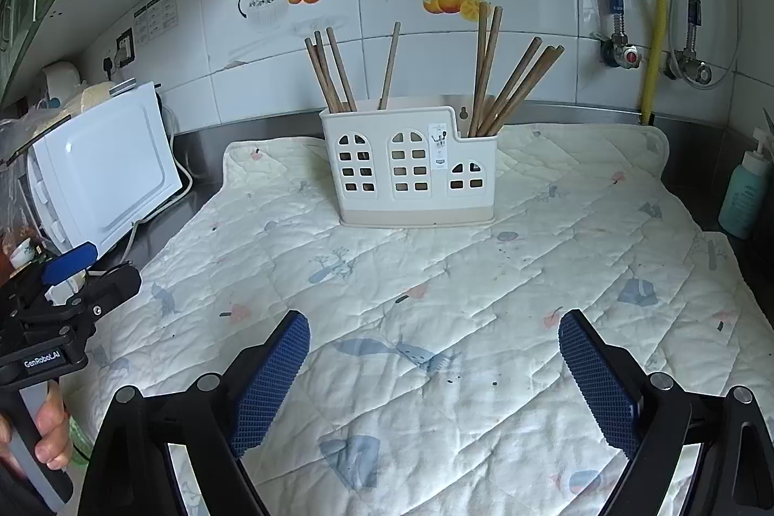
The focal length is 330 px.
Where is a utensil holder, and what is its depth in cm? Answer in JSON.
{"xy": [404, 166], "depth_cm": 35.8}
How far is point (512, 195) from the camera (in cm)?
44.9
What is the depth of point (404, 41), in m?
0.45
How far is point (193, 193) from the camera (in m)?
0.57
